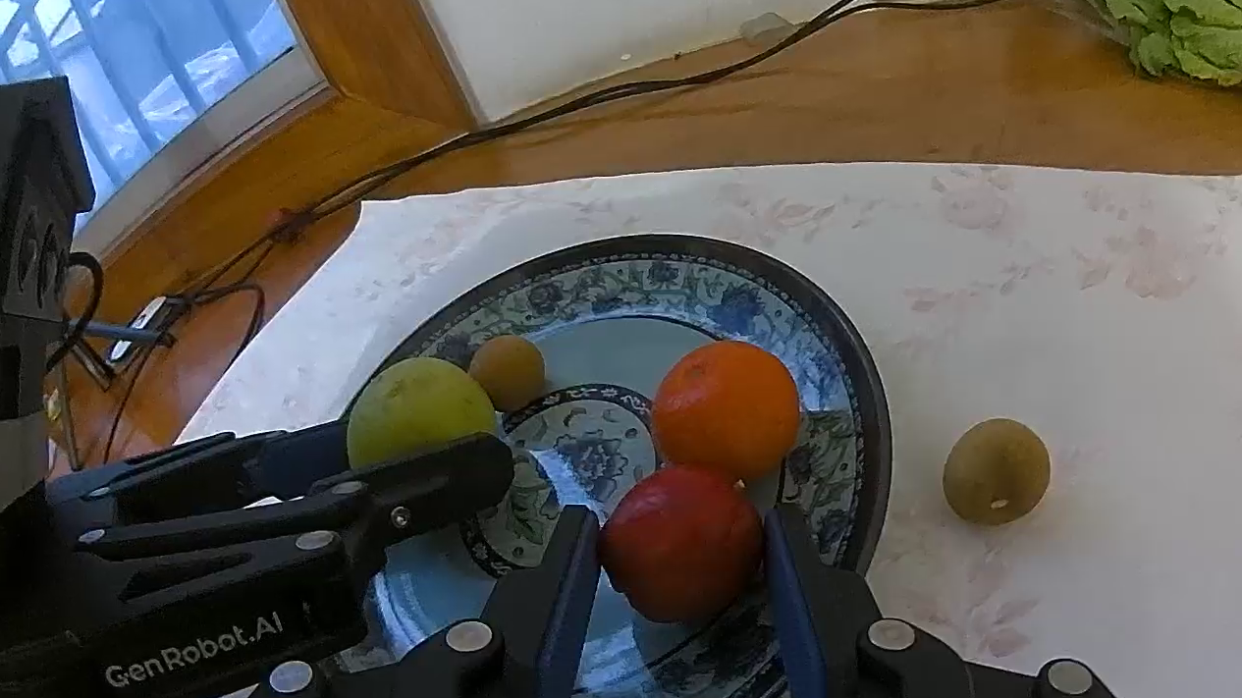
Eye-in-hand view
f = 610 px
To push the red fruit at x=682, y=542 toward the small brown fruit at x=999, y=467, should I put my hand on the right or left side of the red fruit at x=682, y=542, as seen from the camera?
=> left
If I pad the canvas so the small brown fruit at x=999, y=467 ends up centred, which side needs no padding, left or right?
=> left
